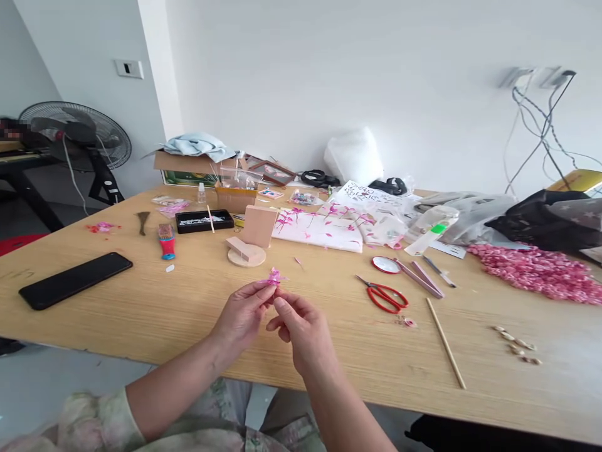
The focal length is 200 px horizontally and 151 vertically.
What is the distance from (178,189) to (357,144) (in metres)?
0.957

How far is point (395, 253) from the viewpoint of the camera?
0.645 meters

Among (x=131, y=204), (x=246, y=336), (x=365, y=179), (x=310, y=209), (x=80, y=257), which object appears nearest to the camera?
(x=246, y=336)

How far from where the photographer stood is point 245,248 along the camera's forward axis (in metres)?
0.469

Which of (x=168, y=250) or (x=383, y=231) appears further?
(x=383, y=231)

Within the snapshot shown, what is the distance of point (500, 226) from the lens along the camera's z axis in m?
0.899

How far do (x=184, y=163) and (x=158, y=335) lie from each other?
73.1 centimetres

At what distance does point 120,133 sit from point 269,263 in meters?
1.227

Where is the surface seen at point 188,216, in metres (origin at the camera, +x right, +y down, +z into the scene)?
(-0.362, -0.042, 0.579)

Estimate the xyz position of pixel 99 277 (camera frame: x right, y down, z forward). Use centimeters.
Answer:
(-40.1, 13.8, 32.7)

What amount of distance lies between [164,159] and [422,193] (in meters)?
1.320

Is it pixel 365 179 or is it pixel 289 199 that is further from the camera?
pixel 365 179

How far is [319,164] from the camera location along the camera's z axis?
1206mm

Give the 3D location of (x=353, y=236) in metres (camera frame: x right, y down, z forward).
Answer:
(0.154, 0.042, 0.639)

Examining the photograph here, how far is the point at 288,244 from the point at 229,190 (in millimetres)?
299

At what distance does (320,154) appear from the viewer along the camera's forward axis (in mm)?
1178

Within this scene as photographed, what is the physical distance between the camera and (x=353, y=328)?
14.90 inches

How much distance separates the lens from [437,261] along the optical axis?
0.657 meters

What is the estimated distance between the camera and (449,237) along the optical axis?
2.569 ft

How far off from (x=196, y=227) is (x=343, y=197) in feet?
2.212

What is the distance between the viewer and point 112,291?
315 millimetres

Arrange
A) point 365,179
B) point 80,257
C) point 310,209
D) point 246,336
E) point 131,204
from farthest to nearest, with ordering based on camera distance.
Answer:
point 365,179
point 310,209
point 131,204
point 80,257
point 246,336

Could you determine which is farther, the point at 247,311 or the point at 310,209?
the point at 310,209
